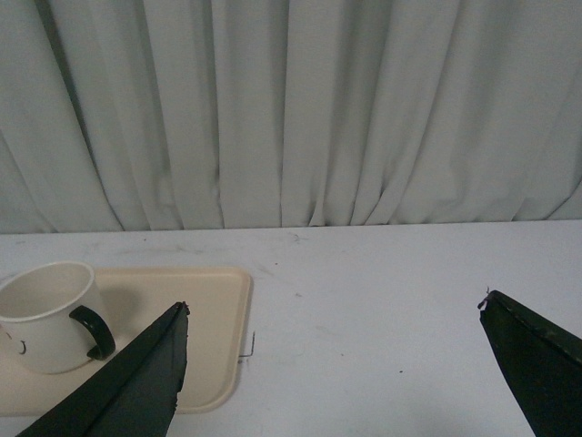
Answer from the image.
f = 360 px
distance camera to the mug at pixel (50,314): 34 centimeters
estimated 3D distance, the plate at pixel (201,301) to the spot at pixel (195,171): 20 centimeters
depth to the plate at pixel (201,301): 48 centimeters
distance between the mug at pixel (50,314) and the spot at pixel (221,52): 35 centimeters
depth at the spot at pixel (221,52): 45 centimeters
